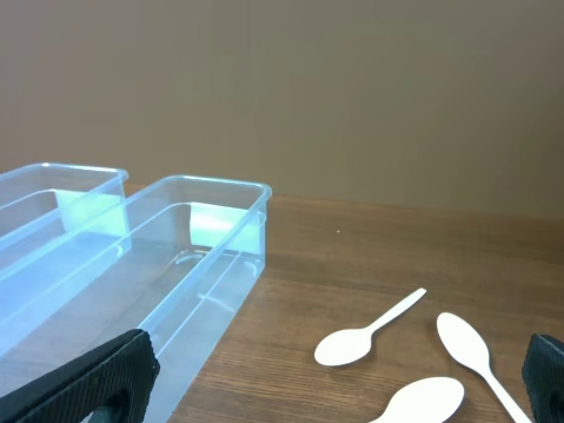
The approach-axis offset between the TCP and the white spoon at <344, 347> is 18.6 cm.
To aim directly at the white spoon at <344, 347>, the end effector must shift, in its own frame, down.
